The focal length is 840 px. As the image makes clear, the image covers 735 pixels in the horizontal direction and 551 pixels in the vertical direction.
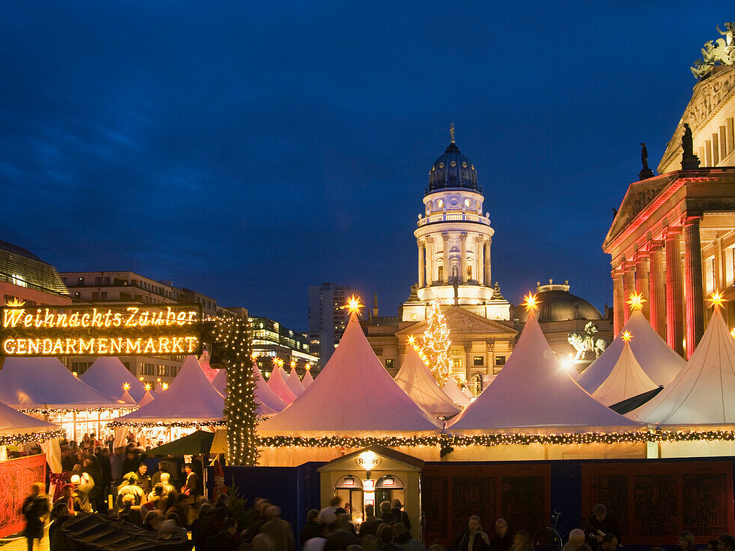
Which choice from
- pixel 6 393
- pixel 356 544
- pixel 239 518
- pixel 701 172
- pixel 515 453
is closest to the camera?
pixel 356 544

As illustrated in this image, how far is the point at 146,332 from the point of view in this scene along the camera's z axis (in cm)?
1786

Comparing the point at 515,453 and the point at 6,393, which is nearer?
the point at 515,453

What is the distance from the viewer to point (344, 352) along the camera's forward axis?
21398 mm

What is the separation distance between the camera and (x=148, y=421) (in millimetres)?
27576

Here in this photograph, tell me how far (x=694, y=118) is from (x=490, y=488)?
147 ft

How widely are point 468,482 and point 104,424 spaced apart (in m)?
29.2

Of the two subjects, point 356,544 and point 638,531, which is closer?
point 356,544

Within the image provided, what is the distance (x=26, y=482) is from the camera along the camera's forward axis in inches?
723

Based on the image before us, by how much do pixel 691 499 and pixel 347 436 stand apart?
25.3 ft

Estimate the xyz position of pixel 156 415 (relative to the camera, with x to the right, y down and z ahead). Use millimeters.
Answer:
(-6999, 4651, 27902)

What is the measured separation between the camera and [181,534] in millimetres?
11449

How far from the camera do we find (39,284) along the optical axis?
222 ft

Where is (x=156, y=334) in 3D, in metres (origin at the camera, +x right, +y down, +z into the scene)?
(-4.48, 1.26, 17.86)

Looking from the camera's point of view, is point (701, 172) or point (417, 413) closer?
point (417, 413)

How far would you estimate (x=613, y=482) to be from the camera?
14.8 m

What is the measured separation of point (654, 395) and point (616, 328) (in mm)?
34403

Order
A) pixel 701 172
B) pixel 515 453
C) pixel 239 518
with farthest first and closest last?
pixel 701 172, pixel 515 453, pixel 239 518

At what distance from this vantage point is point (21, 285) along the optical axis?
209ft

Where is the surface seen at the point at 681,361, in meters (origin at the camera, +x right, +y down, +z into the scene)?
(11.34, 3.09, 30.07)

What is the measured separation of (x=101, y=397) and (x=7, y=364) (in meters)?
4.07

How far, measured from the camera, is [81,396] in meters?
32.2

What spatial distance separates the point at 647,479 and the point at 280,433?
8.45m
